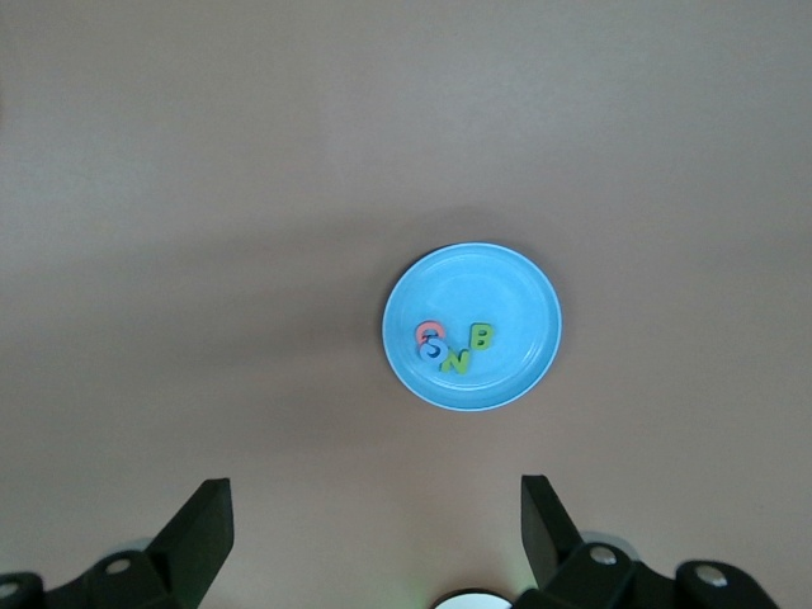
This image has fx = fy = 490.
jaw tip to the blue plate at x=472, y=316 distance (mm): 409
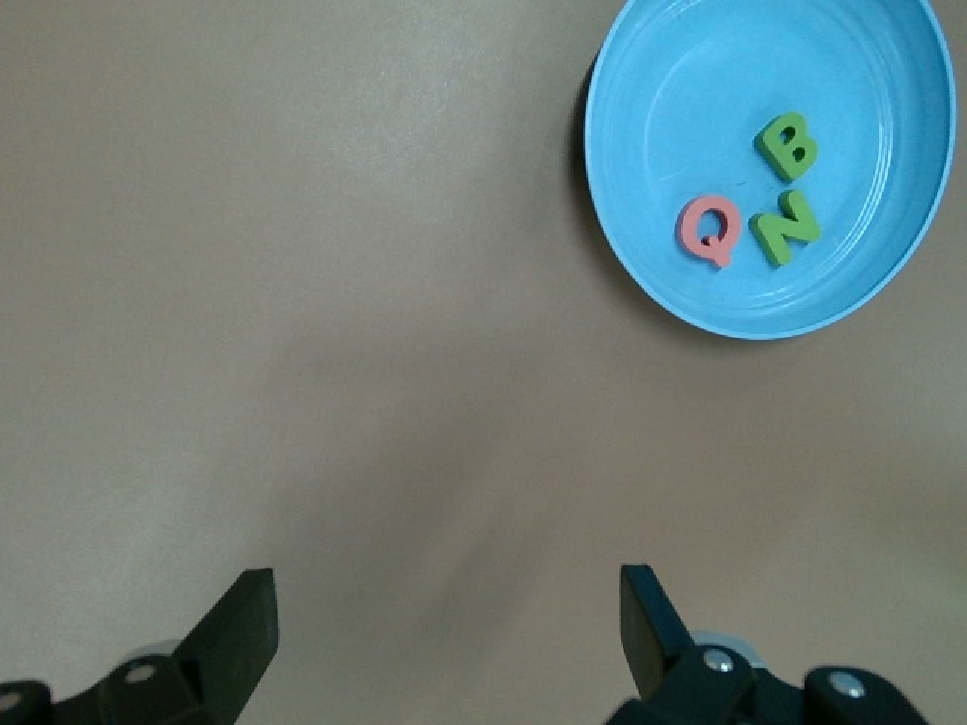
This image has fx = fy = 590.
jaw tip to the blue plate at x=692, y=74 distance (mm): 271
